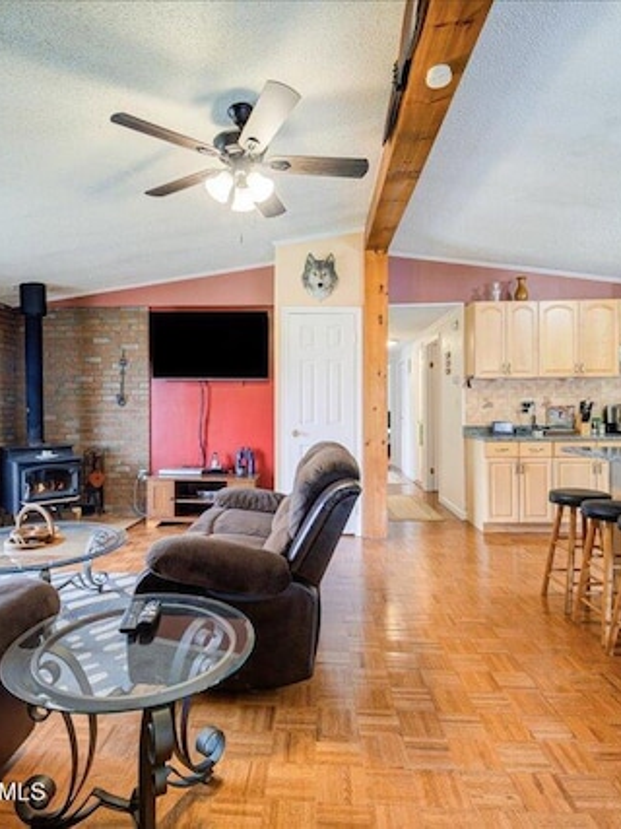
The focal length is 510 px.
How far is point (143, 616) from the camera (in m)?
1.537
